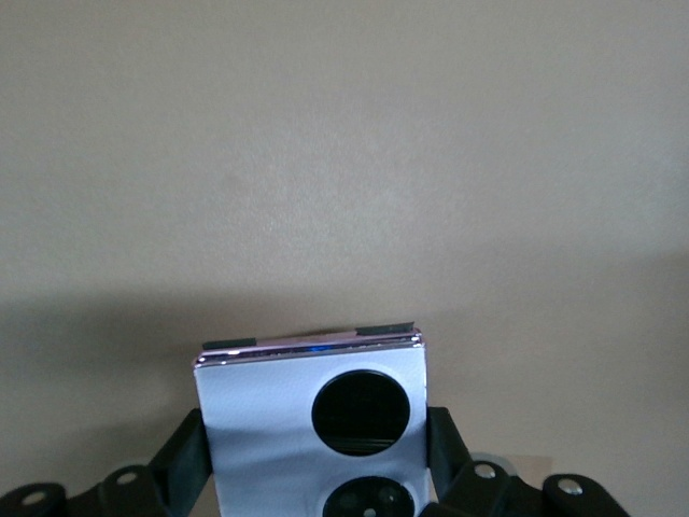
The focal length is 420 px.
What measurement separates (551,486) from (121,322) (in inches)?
6.15

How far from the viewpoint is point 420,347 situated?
13.4cm

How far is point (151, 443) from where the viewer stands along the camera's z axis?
166mm

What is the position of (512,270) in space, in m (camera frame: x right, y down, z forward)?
(0.080, 0.004, 0.203)

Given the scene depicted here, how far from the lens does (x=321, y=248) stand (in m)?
0.182

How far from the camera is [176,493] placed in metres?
0.120

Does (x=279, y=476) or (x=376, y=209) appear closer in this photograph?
(x=279, y=476)

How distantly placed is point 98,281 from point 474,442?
0.590 ft

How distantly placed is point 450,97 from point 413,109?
20mm

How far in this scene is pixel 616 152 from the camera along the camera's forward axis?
21.6 centimetres

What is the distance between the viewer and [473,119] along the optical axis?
198 millimetres

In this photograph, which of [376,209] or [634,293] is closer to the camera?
[376,209]

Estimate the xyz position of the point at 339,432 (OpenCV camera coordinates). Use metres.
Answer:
(-0.003, 0.056, 0.137)

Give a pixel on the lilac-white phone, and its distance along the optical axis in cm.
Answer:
(312, 427), 13.6 cm

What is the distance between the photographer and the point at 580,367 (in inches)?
8.32

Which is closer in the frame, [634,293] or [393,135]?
[393,135]

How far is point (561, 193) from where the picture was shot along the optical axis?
0.209 m

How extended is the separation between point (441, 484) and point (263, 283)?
0.329ft
